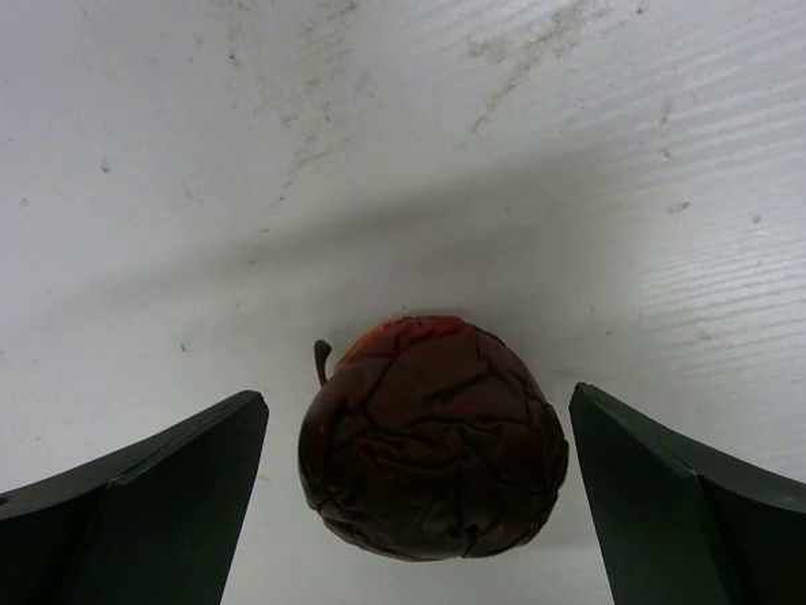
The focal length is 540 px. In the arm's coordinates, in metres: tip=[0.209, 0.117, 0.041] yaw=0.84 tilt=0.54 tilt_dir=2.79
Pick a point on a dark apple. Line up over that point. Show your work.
Dark apple: at (430, 435)
Going straight down, the gripper lands at: (416, 400)
Gap right in the image ≈ 0.010 m
Gap up in the image ≈ 0.007 m (measured parallel to the ground, though from here the point appears below the landing spot)
Image right, in the arm's axes = (cos(yaw), sin(yaw)) = (cos(0.84), sin(0.84)) = (0.667, 0.745)
Image up, in the arm's axes = (-sin(yaw), cos(yaw)) = (-0.745, 0.667)
Move = gap right · image right + gap up · image up = 0.010 · (0.667, 0.745) + 0.007 · (-0.745, 0.667) = (0.001, 0.012) m
Target = tip + move = (0.209, 0.117) + (0.001, 0.012) = (0.210, 0.129) m
Length of the move = √(0.001² + 0.012²) = 0.012 m
Already lined up (within 0.02 m)? 0.012 < 0.02, so yes
